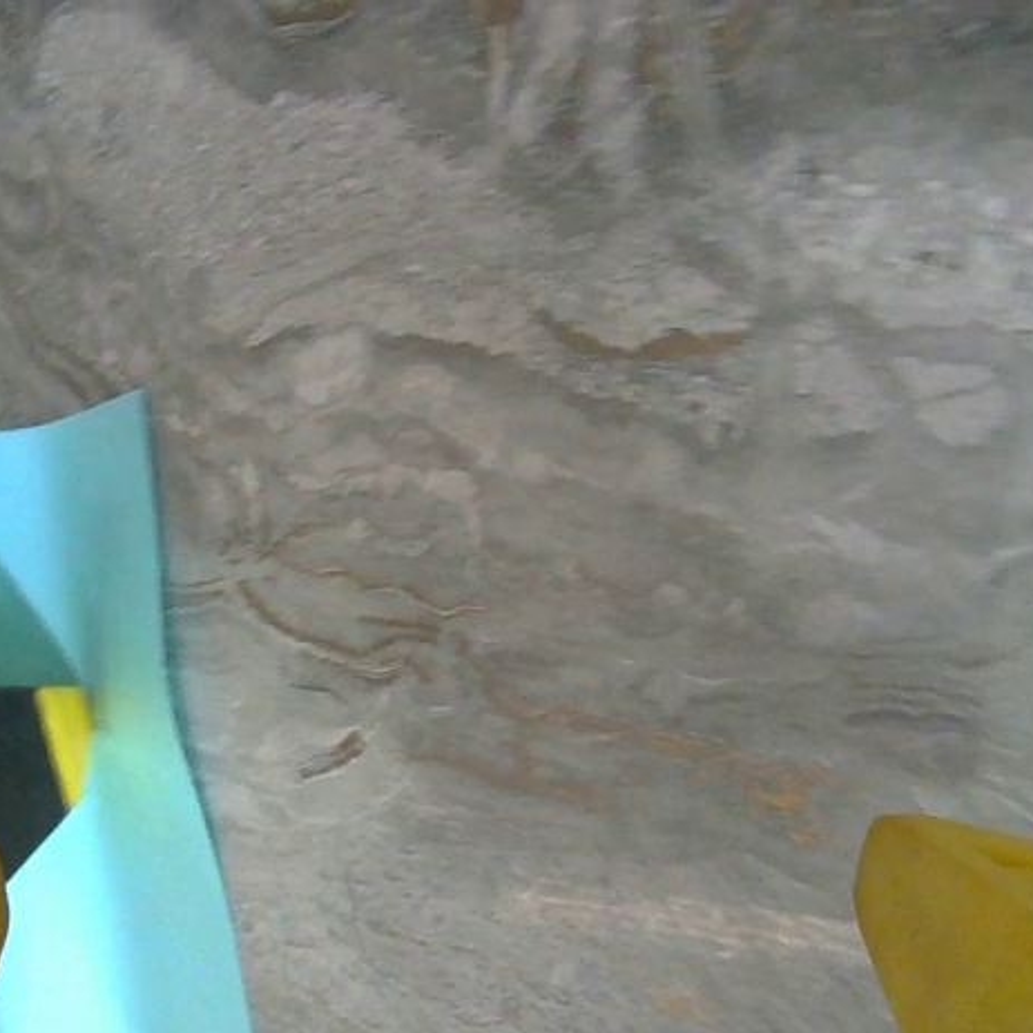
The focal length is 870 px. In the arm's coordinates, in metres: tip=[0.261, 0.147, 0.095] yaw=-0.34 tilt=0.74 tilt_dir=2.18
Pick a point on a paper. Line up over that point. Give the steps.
Paper: at (30, 534)
Spot straight below the gripper: (696, 713)
Offset right in the image ≈ -0.214 m
Offset up in the image ≈ 0.032 m
Image right, in the arm's axes = (cos(yaw), sin(yaw)) = (cos(-0.34), sin(-0.34)) = (0.943, -0.333)
Image up, in the arm's axes = (-sin(yaw), cos(yaw)) = (0.333, 0.943)
Move = offset right · image right + offset up · image up = -0.214 · (0.943, -0.333) + 0.032 · (0.333, 0.943) = (-0.191, 0.101) m
New position = tip + move = (0.261, 0.147) + (-0.191, 0.101) = (0.070, 0.248) m
Length of the move = √((-0.191)² + 0.101²) = 0.216 m
Already lined up (within 0.02 m)? 0.216 ≥ 0.02, so no
